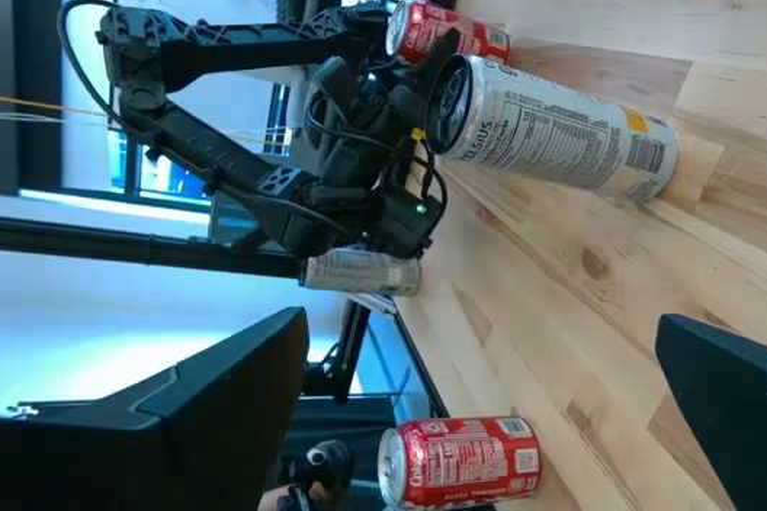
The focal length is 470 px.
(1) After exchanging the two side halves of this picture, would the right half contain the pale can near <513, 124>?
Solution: no
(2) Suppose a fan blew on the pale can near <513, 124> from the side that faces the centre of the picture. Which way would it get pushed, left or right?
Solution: right
